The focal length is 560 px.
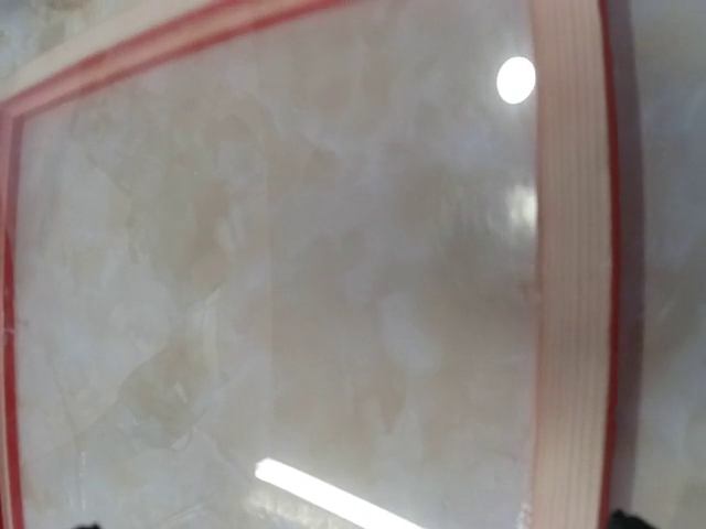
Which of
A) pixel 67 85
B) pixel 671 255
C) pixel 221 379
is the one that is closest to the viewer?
pixel 671 255

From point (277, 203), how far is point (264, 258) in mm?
19

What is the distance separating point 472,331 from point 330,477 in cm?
6.9

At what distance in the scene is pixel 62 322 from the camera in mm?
267

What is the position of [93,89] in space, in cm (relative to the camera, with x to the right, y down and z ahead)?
(-12.6, -8.7, 25.9)

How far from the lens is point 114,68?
24.9 cm

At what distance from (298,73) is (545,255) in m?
0.103

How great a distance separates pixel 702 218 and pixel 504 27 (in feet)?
0.240

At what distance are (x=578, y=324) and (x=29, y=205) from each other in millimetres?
291

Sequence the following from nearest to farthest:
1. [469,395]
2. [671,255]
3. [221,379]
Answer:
1. [671,255]
2. [469,395]
3. [221,379]

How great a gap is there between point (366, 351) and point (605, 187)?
83 millimetres

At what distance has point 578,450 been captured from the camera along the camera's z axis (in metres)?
0.130

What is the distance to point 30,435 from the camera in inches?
11.37

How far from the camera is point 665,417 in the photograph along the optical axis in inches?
4.82

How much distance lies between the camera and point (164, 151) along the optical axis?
224 mm

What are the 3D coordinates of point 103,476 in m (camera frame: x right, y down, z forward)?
(-0.117, 0.101, 0.247)

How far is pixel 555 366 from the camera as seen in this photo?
0.135m

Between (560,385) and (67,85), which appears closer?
(560,385)

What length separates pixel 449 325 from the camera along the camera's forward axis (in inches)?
6.08

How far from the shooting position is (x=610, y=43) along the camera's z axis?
0.428ft

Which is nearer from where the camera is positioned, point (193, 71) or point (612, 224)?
point (612, 224)

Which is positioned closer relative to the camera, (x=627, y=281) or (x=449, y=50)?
(x=627, y=281)

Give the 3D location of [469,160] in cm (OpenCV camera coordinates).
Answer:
(3.4, -2.9, 15.2)
